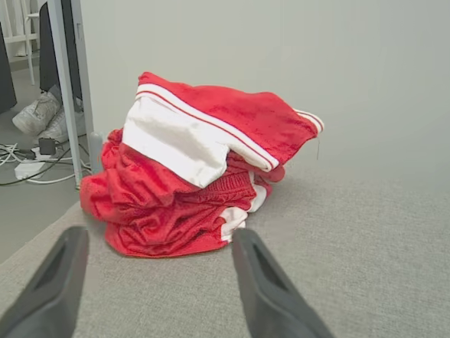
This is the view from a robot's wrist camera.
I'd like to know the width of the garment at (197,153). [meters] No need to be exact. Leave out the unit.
0.15
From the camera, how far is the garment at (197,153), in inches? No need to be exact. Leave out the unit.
12
